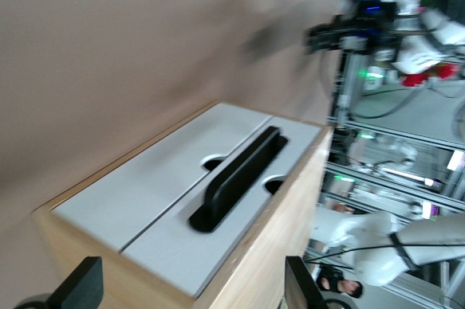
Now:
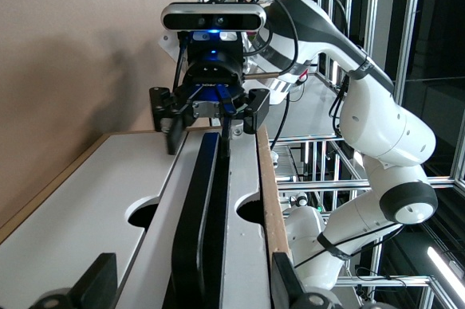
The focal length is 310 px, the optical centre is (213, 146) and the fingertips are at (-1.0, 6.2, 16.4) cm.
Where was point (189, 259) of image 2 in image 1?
[212, 193]
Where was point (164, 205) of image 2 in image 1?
[226, 163]
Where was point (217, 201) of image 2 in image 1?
[253, 172]
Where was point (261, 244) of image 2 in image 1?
[263, 203]
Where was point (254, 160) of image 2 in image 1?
[298, 154]
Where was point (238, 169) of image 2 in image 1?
[284, 157]
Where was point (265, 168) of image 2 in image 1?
[302, 162]
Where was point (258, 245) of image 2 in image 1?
[261, 203]
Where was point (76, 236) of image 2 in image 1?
[173, 163]
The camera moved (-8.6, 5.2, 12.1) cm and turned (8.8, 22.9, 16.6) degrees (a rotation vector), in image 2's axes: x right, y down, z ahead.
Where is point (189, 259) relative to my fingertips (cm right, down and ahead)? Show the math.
In image 1: (212, 193)
Lens distortion: small
With the camera's turn undone = (212, 193) rotated by (-8.8, -22.9, -16.6) degrees = (103, 266)
Parallax in x = 103 - 189 = -86 px
Pixels from centre = 103 - 213 = -110 px
Depth = (focal length · move right - pixels from centre · move ahead) / parallax = (310 · (-8.6) - (-110) · 12.1) / (-86) = (-2666 - (-1331)) / (-86) = -1335 / (-86) = 15.5 cm
Right of the camera = (x - centre x) · depth / focal length = (189 - 213) · 15.5 / 310 = -1.2 cm
Down from the camera = (y - centre y) · depth / focal length = (259 - 146) · 15.5 / 310 = 5.7 cm
From the fingertips = (right, down, depth) - fingertips = (-1.2, 5.7, 15.5) - (-1.0, 6.2, 16.4) = (-0.2, -0.5, -0.9) cm
Between the fingers? yes
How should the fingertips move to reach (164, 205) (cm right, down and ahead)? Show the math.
In image 1: (226, 163)
Lens distortion: small
With the camera's turn undone = (226, 163) rotated by (-8.8, -22.9, -16.6) degrees = (110, 228)
Parallax in x = 110 - 164 = -54 px
Pixels from centre = 110 - 213 = -103 px
Depth = (focal length · move right - pixels from centre · move ahead) / parallax = (310 · (-8.6) - (-103) · 12.1) / (-54) = (-2666 - (-1246.3)) / (-54) = -1419.7 / (-54) = 26.3 cm
Right of the camera = (x - centre x) · depth / focal length = (164 - 213) · 26.3 / 310 = -4.2 cm
Down from the camera = (y - centre y) · depth / focal length = (205 - 146) · 26.3 / 310 = 5.0 cm
From the fingertips = (right, down, depth) - fingertips = (-4.2, 5.0, 26.3) - (-1.0, 6.2, 16.4) = (-3.2, -1.2, 9.9) cm
Between the fingers? no
